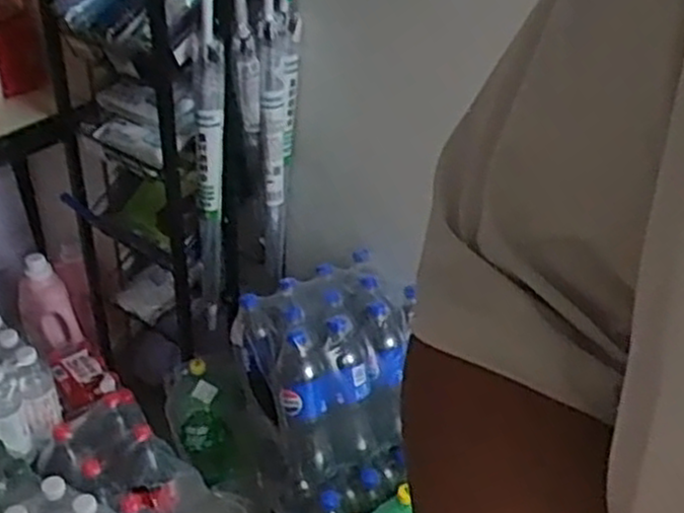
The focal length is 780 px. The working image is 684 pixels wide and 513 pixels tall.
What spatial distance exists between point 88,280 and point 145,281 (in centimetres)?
13.9

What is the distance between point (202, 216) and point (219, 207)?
0.128ft

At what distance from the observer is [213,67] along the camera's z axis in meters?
1.245

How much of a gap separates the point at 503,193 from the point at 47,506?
0.991 metres

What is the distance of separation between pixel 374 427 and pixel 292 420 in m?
0.160

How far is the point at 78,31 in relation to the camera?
128.7 cm

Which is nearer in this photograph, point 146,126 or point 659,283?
point 659,283

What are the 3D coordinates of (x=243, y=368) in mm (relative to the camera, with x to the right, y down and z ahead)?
(-169, 192, 1331)

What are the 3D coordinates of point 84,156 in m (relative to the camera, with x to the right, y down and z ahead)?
(-0.480, -0.186, 1.440)

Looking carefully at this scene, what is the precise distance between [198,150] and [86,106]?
0.240 m

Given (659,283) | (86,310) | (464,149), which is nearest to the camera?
(659,283)

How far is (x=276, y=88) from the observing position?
1.398 metres

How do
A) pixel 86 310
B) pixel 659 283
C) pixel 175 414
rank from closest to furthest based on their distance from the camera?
pixel 659 283 < pixel 175 414 < pixel 86 310

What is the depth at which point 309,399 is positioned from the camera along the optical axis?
1.262m

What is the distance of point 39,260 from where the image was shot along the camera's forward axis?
1661 millimetres

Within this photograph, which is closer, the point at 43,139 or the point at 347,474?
the point at 347,474

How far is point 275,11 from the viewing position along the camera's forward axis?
1.330 meters

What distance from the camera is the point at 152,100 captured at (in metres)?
1.357

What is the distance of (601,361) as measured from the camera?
0.308 metres

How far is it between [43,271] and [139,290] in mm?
227

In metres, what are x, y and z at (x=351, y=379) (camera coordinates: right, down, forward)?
(0.015, 0.206, 1.304)

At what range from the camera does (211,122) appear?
129.4 cm
